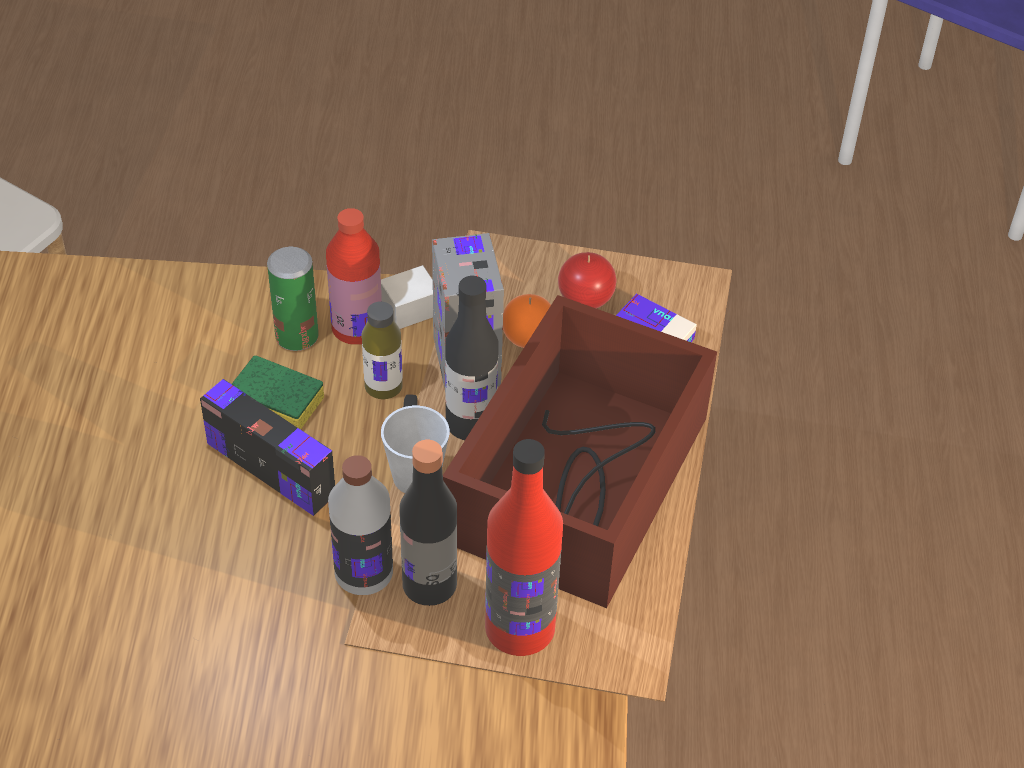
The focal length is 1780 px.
the block at pixel 409,296 camera depth	2.2 meters.
point-to-point distance the sponge at pixel 281,389–the block at pixel 409,296	0.2 meters.
straight-line distance the bottle at pixel 361,529 to the spot at pixel 649,252	1.7 meters.
the sponge at pixel 281,389 distance to camera	2.1 meters.
nearer item, the spot at pixel 181,8 vs the bottle at pixel 361,529	The bottle at pixel 361,529.
range the spot at pixel 644,505 to the spot at pixel 597,539	0.1 meters.
